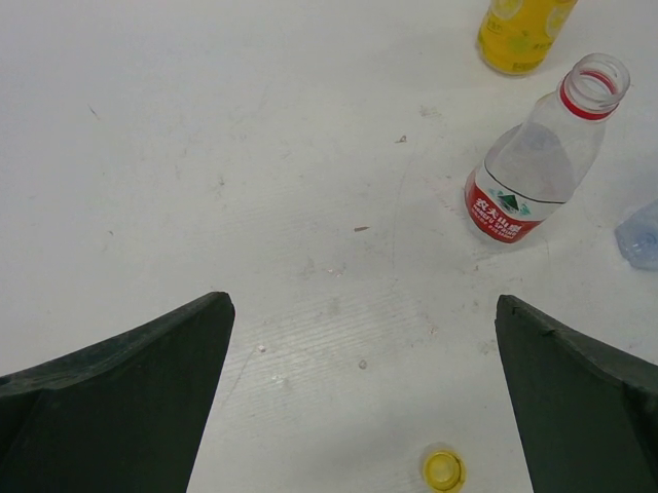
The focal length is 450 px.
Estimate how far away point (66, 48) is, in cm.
40.6
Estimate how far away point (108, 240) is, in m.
0.356
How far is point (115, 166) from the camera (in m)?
0.375
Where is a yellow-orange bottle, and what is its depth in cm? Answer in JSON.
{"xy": [520, 26], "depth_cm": 37.3}
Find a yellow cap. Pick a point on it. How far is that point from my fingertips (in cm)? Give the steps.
Where the fingertips would meet: at (362, 302), depth ≈ 14.9 cm
Yellow cap: at (442, 466), depth ≈ 31.6 cm
Forward = object depth - fingertip depth = 31.6 - 14.9 = 16.7 cm
Right of the fingertips ≈ 5.1 cm
Down from the fingertips ≈ 13.7 cm
Straight-line distance = sqrt(forward^2 + right^2 + down^2) = sqrt(16.7^2 + 5.1^2 + 13.7^2) = 22.2 cm
